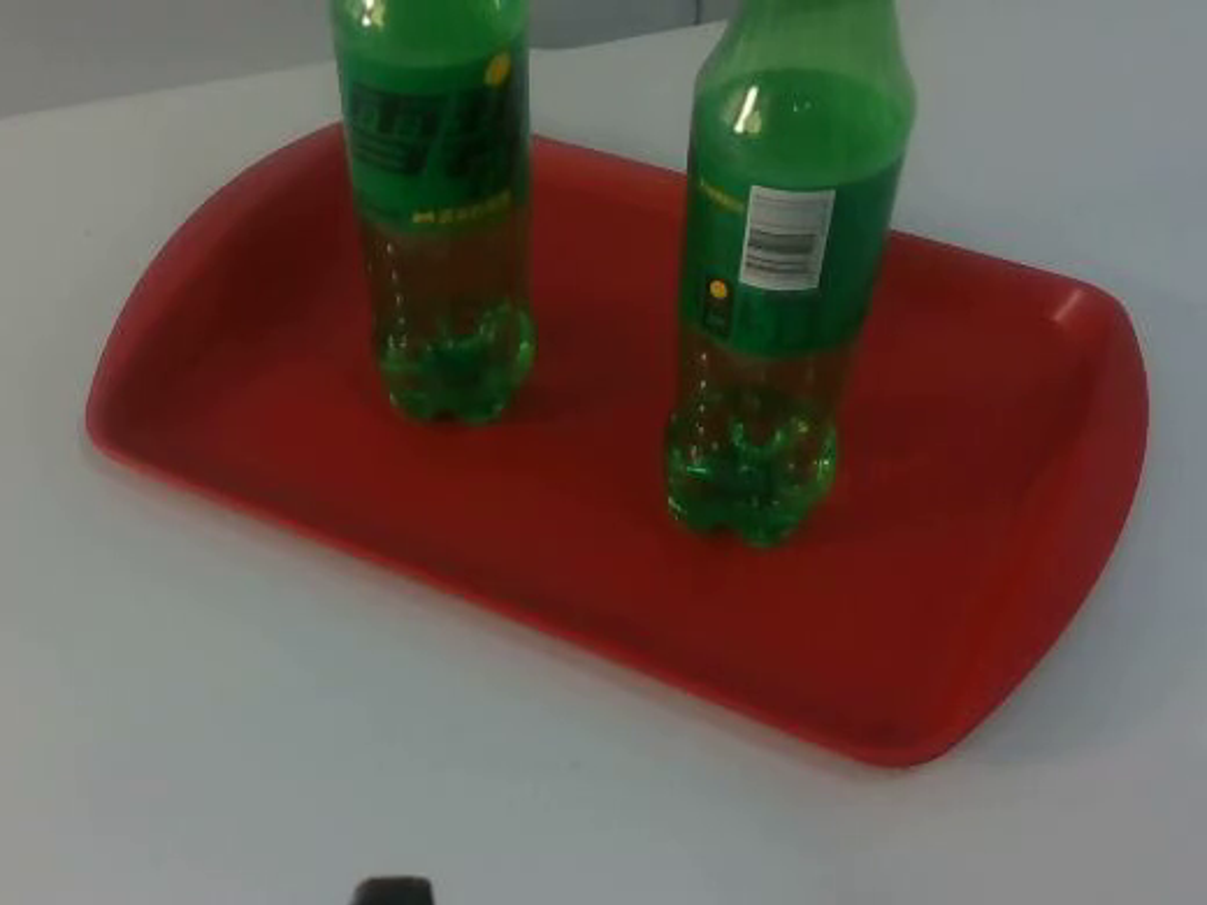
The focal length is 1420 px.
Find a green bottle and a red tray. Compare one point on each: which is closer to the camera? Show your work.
Green bottle: at (801, 121), depth: about 38.3 cm
Red tray: at (873, 636), depth: about 48.4 cm
Compare the depths: 38.3 < 48.4
Closer to the camera: green bottle
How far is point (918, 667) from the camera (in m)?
0.475
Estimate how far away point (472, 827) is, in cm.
44.4
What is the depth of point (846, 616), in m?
0.490
